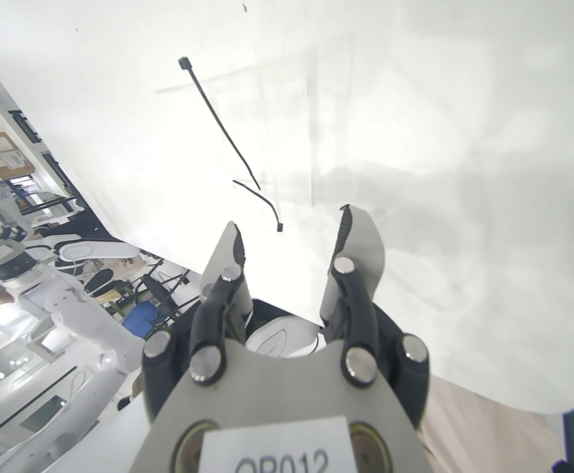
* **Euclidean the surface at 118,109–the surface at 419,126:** 32.7 centimeters
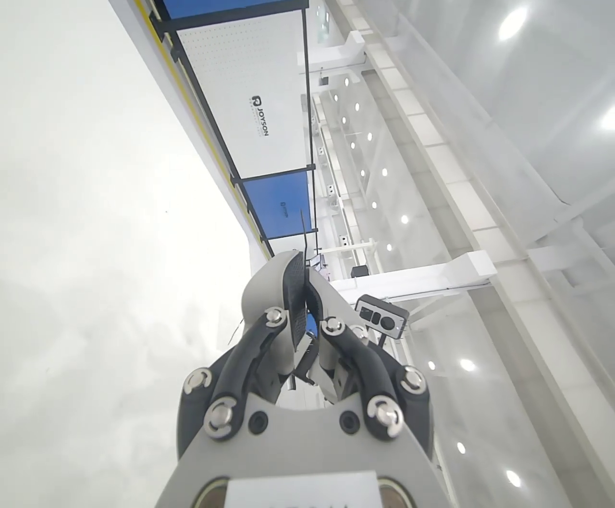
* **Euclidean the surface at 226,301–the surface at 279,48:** 208.6 centimeters
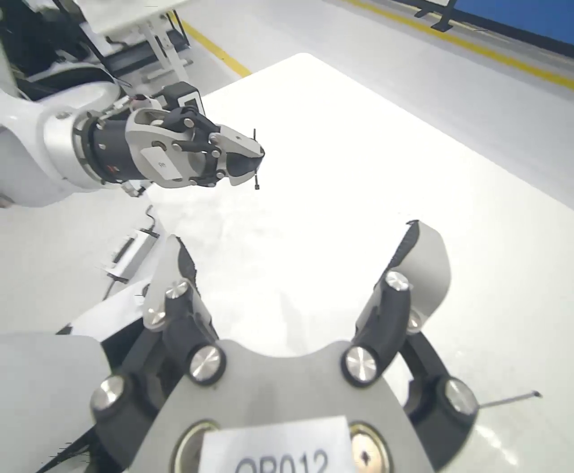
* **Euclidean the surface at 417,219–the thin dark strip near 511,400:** 25.8 centimeters
